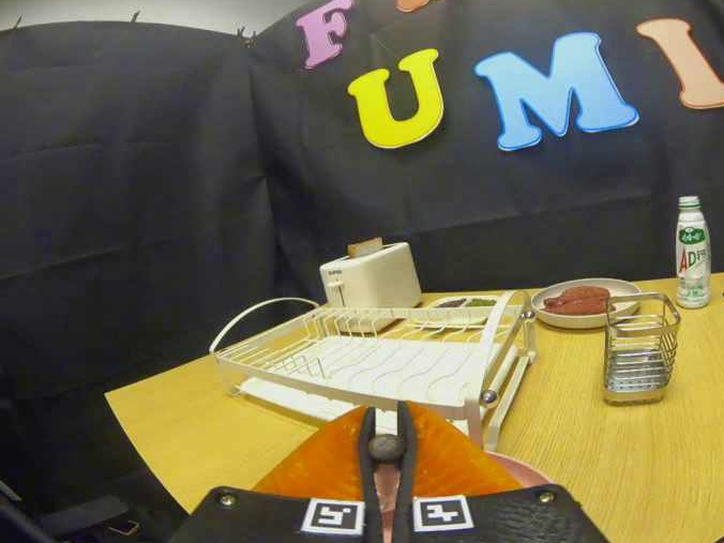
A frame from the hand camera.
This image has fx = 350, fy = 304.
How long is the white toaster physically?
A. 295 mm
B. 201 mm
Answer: B
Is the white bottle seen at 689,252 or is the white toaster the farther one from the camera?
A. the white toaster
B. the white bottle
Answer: A
